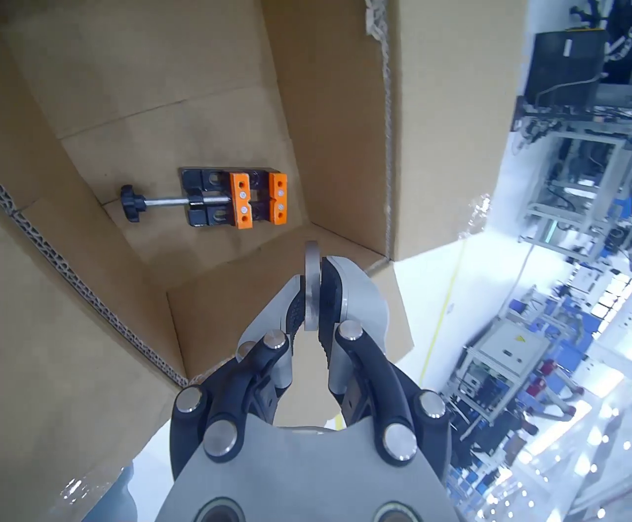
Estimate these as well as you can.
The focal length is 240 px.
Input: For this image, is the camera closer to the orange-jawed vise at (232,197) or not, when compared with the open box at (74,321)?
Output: No
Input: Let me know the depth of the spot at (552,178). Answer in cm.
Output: It's about 254.0 cm away.
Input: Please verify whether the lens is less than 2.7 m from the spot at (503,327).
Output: No
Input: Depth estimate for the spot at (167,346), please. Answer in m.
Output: That's 0.198 m.
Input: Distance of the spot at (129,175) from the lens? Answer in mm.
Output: Approximately 228 mm.
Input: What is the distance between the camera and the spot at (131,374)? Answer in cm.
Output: 15.0 cm.
